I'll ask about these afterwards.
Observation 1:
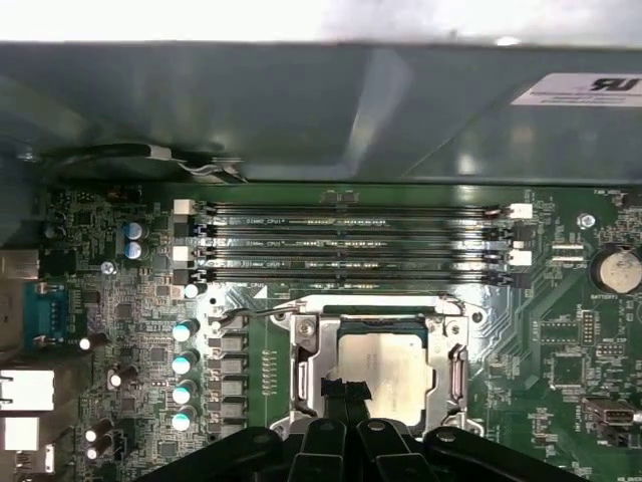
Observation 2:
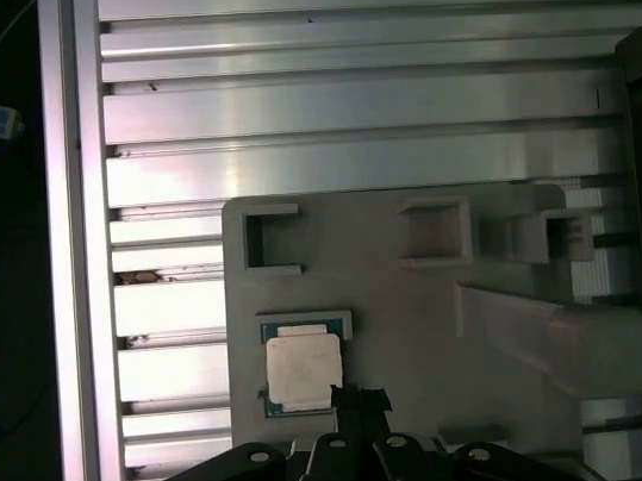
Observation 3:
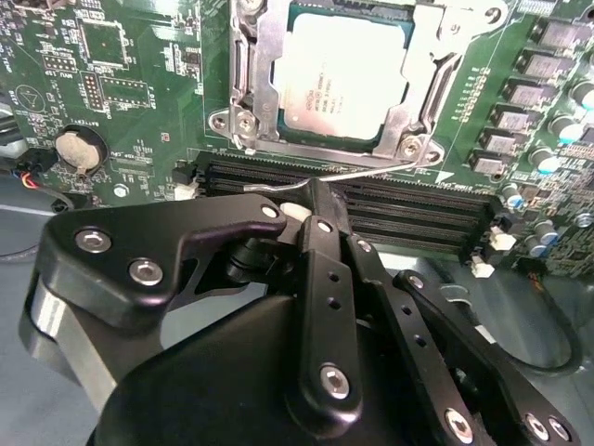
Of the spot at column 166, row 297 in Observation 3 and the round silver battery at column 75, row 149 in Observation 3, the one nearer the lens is the spot at column 166, row 297 in Observation 3.
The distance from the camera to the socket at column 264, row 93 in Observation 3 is 144 mm.
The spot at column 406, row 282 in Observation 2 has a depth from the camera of 291 mm.
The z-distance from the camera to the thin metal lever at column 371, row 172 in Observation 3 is 172 mm.
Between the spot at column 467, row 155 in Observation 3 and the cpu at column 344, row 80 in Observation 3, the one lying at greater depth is the spot at column 467, row 155 in Observation 3.
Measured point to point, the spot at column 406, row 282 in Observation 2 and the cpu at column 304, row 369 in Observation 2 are 81 mm apart.
